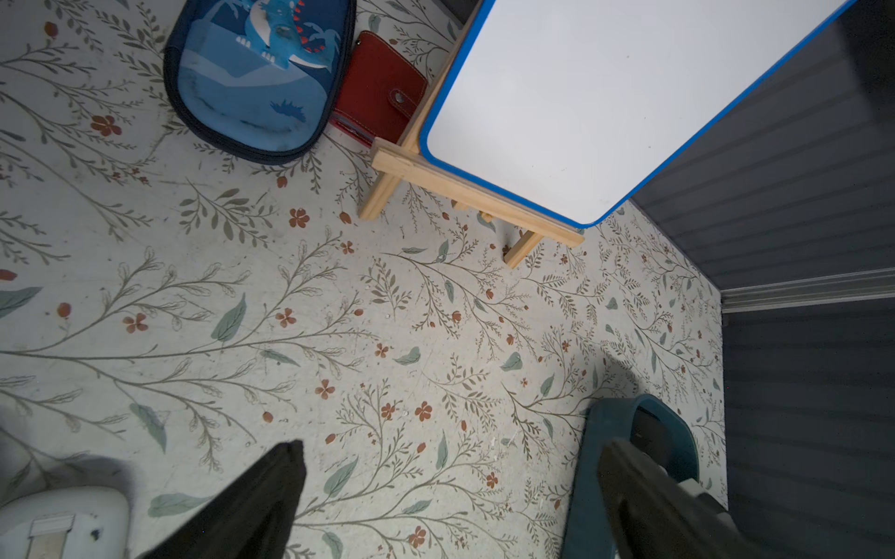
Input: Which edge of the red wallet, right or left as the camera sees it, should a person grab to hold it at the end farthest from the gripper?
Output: Left
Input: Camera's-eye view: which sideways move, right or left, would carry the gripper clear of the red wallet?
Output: Right
